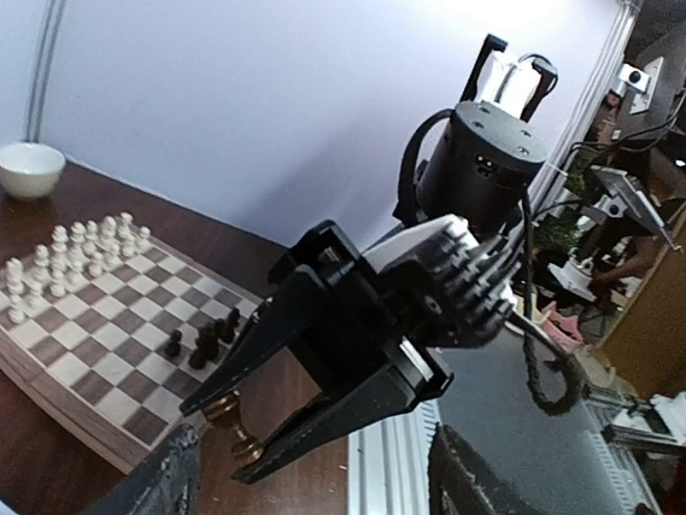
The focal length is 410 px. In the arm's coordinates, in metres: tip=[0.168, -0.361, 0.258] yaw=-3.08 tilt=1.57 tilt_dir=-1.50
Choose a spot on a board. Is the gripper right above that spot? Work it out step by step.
Board: pixel (84, 355)
Going straight down, the gripper lands: below the picture
Error right in the picture ≈ -0.157 m
Error up in the picture ≈ 0.189 m
Picture right, in the arm's axes = (cos(yaw), sin(yaw)) = (cos(-3.08), sin(-3.08)) = (-0.998, -0.062)
Picture up, in the arm's axes = (-sin(yaw), cos(yaw)) = (0.062, -0.998)
Move = error right * picture right + error up * picture up = -0.157 * (-0.998, -0.062) + 0.189 * (0.062, -0.998) = (0.168, -0.179) m
New position = tip + move = (0.168, -0.361) + (0.168, -0.179) = (0.336, -0.540) m
Length of the move = sqrt(0.168^2 + (-0.179)^2) = 0.245 m
Lined up (within 0.02 m)? 0.245 >= 0.02, so no
